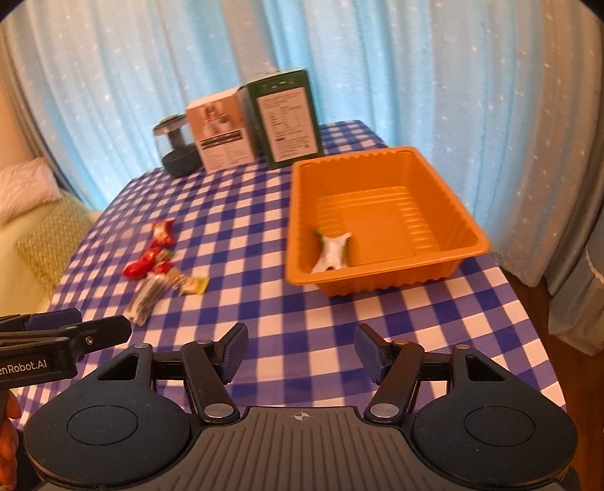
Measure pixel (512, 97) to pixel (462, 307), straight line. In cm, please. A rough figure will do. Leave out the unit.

84

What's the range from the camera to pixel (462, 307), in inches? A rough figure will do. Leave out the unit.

11

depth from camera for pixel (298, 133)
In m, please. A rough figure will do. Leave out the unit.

0.55

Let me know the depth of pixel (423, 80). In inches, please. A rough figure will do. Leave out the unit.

26

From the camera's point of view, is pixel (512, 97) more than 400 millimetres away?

Yes

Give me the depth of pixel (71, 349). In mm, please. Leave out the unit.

107

